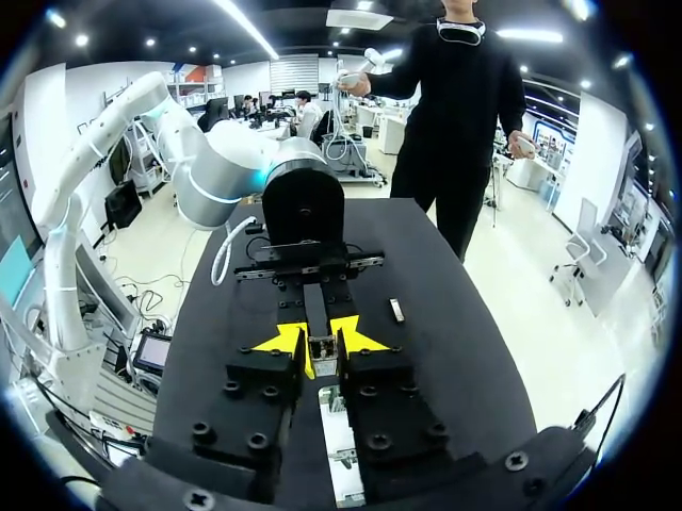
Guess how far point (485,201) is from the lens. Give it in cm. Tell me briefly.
Approximately 247.2 centimeters.
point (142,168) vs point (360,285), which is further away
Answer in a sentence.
Point (142,168) is farther.
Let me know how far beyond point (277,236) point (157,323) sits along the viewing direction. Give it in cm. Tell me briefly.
Roughly 88.8 centimeters.
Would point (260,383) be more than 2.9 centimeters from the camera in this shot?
Yep
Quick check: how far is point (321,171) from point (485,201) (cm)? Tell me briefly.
About 319.2 centimeters apart.
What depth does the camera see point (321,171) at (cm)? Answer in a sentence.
The depth is 16.2 centimeters.
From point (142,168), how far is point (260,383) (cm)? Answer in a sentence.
They're about 401.7 centimeters apart.
